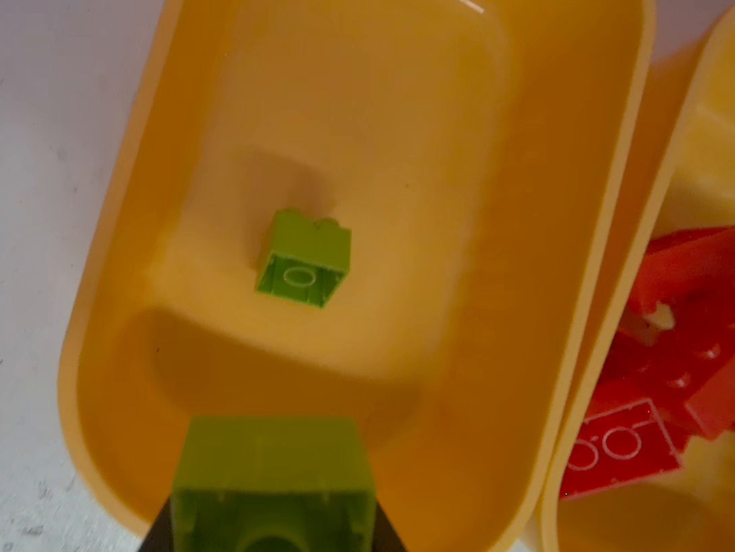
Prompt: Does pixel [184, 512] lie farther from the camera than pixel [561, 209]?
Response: No

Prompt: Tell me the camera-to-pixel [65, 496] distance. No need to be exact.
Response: 18 cm

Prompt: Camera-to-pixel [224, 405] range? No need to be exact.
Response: 20 cm

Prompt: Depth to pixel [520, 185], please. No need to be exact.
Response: 22 cm

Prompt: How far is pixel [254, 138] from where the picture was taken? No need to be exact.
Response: 20 cm

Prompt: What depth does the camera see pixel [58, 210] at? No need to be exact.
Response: 17 cm

